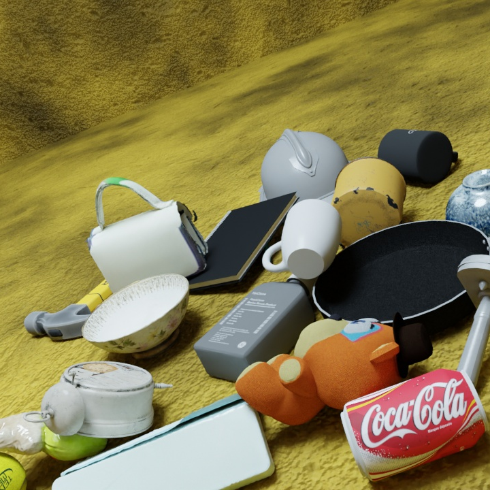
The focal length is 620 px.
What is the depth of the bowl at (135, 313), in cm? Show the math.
Endpoints: (85, 339), (188, 283)
Real span ≈ 15.3 cm
Apparent span = sqrt((188 - 85)^2 + (339 - 283)^2) = 117 px
Depth = focal length * real span / apparent span = 620 * 15.3 / 117 = 81.1 cm
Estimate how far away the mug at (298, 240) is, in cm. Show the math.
Endpoints: (321, 199), (278, 272)
Real span ≈ 10.2 cm
Apparent span = sqrt((321 - 278)^2 + (272 - 199)^2) = 85 px
Depth = focal length * real span / apparent span = 620 * 10.2 / 85 = 74.4 cm
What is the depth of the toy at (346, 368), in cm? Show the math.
Endpoints: (248, 403), (422, 324)
Real span ≈ 17.5 cm
Apparent span = sqrt((422 - 248)^2 + (403 - 324)^2) = 191 px
Depth = focal length * real span / apparent span = 620 * 17.5 / 191 = 56.8 cm
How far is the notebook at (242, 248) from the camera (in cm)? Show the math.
Endpoints: (190, 290), (295, 194)
Real span ≈ 21.8 cm
Apparent span = sqrt((295 - 190)^2 + (290 - 194)^2) = 142 px
Depth = focal length * real span / apparent span = 620 * 21.8 / 142 = 95.2 cm
